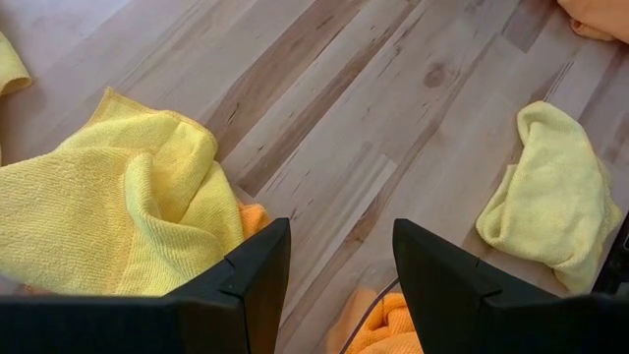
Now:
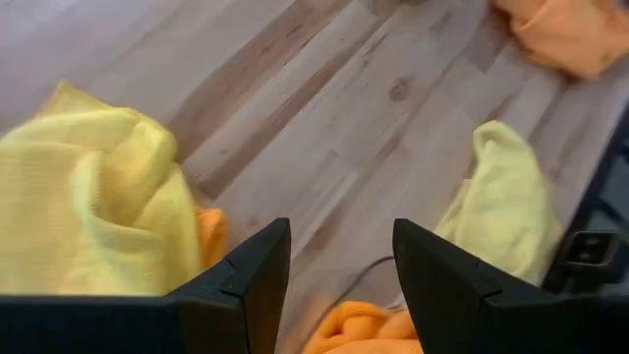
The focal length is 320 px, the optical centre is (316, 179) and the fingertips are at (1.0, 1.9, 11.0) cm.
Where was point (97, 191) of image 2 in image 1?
[147, 190]
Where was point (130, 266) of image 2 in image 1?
[181, 262]
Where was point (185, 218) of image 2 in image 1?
[229, 214]
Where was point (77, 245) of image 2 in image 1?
[132, 242]
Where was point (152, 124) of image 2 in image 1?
[192, 125]
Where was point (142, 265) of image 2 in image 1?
[193, 260]
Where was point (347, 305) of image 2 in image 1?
[391, 297]
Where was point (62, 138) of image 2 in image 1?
[111, 142]
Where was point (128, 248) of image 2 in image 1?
[178, 244]
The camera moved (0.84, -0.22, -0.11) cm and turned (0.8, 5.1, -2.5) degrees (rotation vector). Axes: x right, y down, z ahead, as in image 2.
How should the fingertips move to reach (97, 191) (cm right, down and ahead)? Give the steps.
Same point in image 1: (147, 190)
Lens distortion: small, but there's too little parallax to triangulate reliably
Estimated depth ≈ 19.9 cm
Right of the camera ≈ -13.8 cm
Down from the camera ≈ 0.7 cm
Offset = (right, down, depth) − fingertips = (-13.8, 0.7, 19.9) − (1.0, 1.9, 11.0) = (-14.8, -1.2, 8.9) cm
Between the fingers? no
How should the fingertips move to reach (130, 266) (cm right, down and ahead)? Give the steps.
Same point in image 1: (181, 262)
Lens distortion: small, but there's too little parallax to triangulate reliably
Estimated depth ≈ 18.6 cm
Right of the camera ≈ -11.0 cm
Down from the camera ≈ 5.1 cm
Offset = (right, down, depth) − fingertips = (-11.0, 5.1, 18.6) − (1.0, 1.9, 11.0) = (-12.0, 3.2, 7.6) cm
Between the fingers? no
